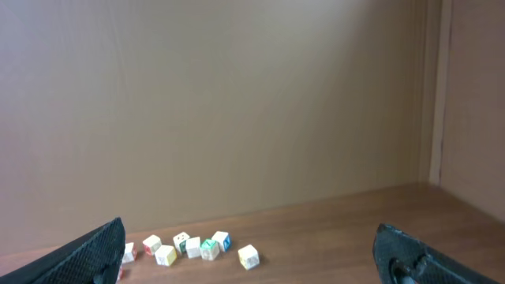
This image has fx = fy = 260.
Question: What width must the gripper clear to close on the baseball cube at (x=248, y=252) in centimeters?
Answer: approx. 4.0 cm

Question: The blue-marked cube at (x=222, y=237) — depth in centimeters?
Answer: approx. 57.1 cm

